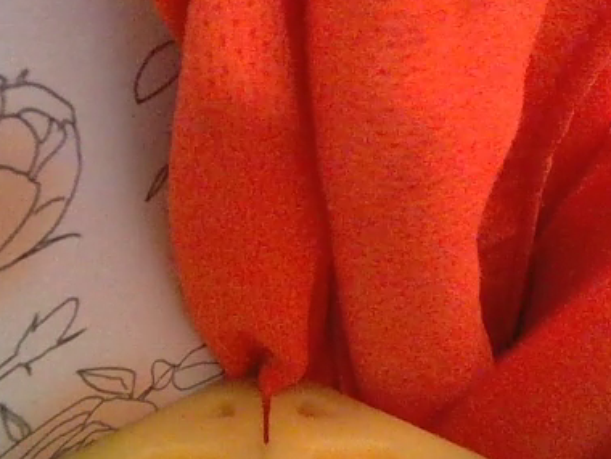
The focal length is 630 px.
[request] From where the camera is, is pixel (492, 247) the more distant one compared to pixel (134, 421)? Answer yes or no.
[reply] yes
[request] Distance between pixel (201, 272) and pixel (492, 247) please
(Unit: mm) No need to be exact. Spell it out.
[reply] forty-nine millimetres
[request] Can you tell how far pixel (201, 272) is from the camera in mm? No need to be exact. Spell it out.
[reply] seventy millimetres
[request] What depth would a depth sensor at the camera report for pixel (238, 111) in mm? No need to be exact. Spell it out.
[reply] fifty-seven millimetres
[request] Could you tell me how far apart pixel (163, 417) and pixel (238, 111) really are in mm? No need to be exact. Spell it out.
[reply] forty-three millimetres
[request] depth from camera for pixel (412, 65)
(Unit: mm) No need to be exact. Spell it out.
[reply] fifty-three millimetres
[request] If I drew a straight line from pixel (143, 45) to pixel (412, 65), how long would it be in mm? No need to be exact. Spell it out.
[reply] twenty-five millimetres
